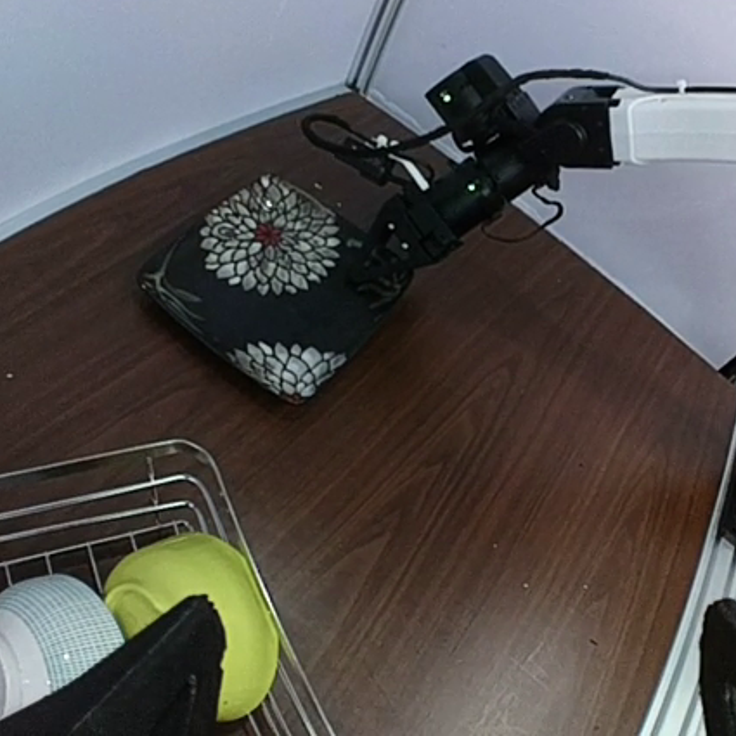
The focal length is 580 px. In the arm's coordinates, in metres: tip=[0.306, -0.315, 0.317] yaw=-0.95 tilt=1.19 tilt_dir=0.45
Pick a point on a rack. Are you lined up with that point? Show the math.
Rack: pixel (80, 537)
Going straight down, the gripper lands at: (275, 720)
Offset right in the picture ≈ -0.151 m
Offset up in the picture ≈ 0.091 m
Picture right, in the arm's axes = (cos(yaw), sin(yaw)) = (cos(-0.95), sin(-0.95)) = (0.582, -0.813)
Picture up, in the arm's axes = (-sin(yaw), cos(yaw)) = (0.813, 0.582)
Move = offset right × picture right + offset up × picture up = -0.151 × (0.582, -0.813) + 0.091 × (0.813, 0.582) = (-0.014, 0.176) m
New position = tip + move = (0.306, -0.315) + (-0.014, 0.176) = (0.292, -0.139) m
Distance to move = √((-0.014)² + 0.176²) = 0.177 m
Lined up (within 0.02 m)? 0.177 ≥ 0.02, so no
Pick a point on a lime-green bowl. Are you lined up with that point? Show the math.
Lime-green bowl: pixel (180, 567)
Going straight down, the gripper lands at: (275, 720)
Offset right in the picture ≈ -0.068 m
Offset up in the picture ≈ 0.062 m
Picture right, in the arm's axes = (cos(yaw), sin(yaw)) = (cos(-0.95), sin(-0.95)) = (0.582, -0.813)
Picture up, in the arm's axes = (-sin(yaw), cos(yaw)) = (0.813, 0.582)
Move = offset right × picture right + offset up × picture up = -0.068 × (0.582, -0.813) + 0.062 × (0.813, 0.582) = (0.011, 0.091) m
New position = tip + move = (0.306, -0.315) + (0.011, 0.091) = (0.317, -0.224) m
Distance to move = √(0.011² + 0.091²) = 0.092 m
Lined up (within 0.02 m)? 0.092 ≥ 0.02, so no
